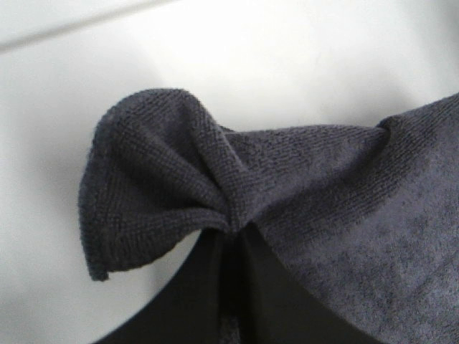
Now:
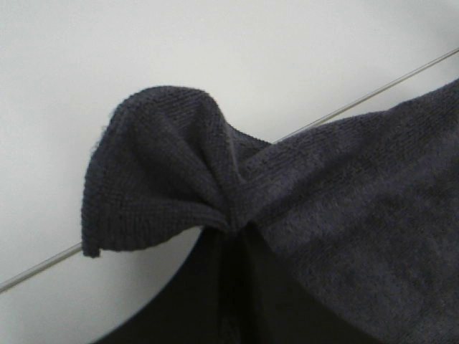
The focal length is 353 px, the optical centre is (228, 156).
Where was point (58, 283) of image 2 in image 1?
out of view
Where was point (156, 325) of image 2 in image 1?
on the gripper
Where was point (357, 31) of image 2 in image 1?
out of view
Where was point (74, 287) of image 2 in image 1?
out of view
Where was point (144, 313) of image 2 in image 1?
on the gripper
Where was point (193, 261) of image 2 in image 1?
on the gripper
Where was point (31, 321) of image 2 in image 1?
out of view
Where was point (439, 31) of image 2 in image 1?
out of view
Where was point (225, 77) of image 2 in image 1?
out of view
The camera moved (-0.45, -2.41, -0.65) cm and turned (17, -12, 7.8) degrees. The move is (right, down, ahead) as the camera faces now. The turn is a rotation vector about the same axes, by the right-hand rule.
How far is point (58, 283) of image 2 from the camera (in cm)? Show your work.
In image 1: out of view, so can't triangulate
Depth by eye ≈ 17.8 cm
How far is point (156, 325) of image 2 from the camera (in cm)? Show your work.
In image 1: it moves with the camera, so can't triangulate
Depth by eye ≈ 6.4 cm
